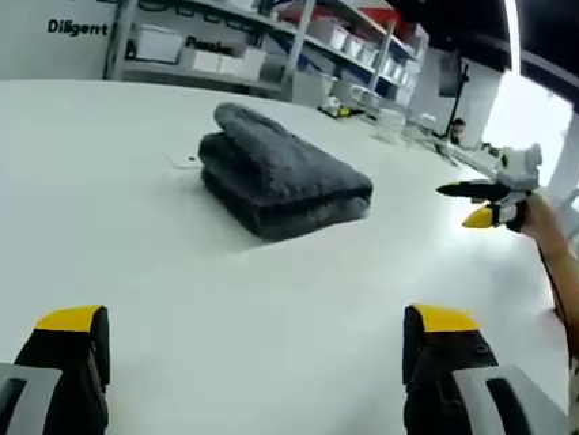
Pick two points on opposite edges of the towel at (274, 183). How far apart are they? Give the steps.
True span ≈ 18.4 cm
Edges: (201, 139), (340, 222)
Span in pixels = √((340 − 201)² + (222 − 139)²) = 162 px
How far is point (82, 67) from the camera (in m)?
1.976
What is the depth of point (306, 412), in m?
0.121
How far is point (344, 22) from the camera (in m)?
3.463
